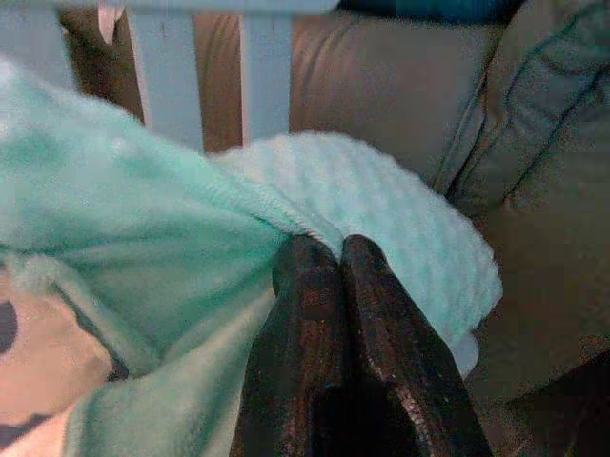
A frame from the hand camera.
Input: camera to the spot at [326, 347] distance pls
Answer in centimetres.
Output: ~6.1 cm
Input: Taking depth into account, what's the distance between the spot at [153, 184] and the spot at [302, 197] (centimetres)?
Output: ~4.7 cm
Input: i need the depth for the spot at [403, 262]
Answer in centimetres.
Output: ~13.5 cm
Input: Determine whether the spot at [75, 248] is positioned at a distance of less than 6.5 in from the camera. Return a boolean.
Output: True
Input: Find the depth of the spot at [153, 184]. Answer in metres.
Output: ~0.101 m
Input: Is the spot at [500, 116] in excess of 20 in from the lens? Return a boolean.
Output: False
